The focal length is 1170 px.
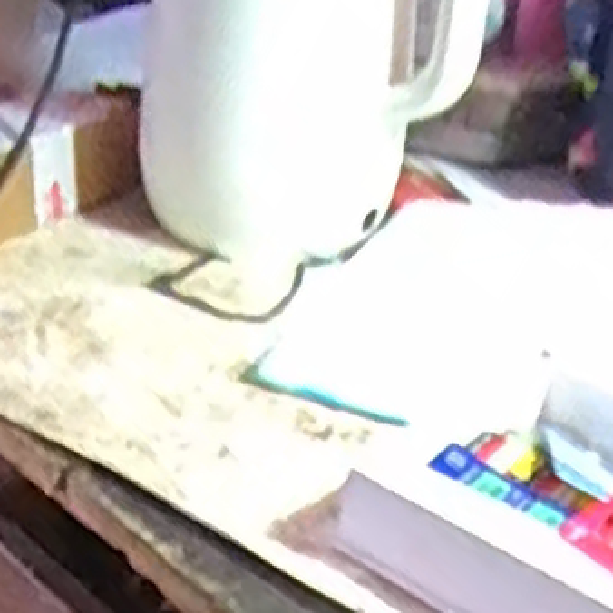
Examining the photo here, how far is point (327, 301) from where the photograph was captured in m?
0.686

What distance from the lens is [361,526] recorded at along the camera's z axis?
1.505 ft

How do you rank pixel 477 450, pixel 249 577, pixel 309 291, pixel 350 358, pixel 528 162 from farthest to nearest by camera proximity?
1. pixel 528 162
2. pixel 309 291
3. pixel 350 358
4. pixel 477 450
5. pixel 249 577

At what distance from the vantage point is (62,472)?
1.661 ft

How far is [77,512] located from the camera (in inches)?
19.52

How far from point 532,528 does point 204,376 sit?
0.631 ft

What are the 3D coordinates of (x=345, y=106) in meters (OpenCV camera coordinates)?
(0.024, -0.124, 0.729)

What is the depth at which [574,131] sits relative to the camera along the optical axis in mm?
897

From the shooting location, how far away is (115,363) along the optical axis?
594mm

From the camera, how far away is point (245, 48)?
2.346 ft

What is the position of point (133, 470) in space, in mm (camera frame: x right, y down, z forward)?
(-75, 71, 504)

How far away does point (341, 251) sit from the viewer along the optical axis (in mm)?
760

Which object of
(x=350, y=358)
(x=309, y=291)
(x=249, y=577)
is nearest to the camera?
(x=249, y=577)

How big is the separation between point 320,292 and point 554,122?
11.62 inches

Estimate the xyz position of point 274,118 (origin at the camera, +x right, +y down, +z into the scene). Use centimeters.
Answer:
(-2.0, -11.7, 73.4)

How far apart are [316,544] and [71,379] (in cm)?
16.6

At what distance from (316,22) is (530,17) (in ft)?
1.065

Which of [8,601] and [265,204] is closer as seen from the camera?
[8,601]

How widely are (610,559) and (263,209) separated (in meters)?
0.367

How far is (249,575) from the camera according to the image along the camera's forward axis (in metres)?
0.444

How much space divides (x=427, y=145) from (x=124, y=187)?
0.840 ft

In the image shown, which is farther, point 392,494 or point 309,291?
point 309,291

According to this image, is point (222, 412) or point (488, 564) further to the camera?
point (222, 412)
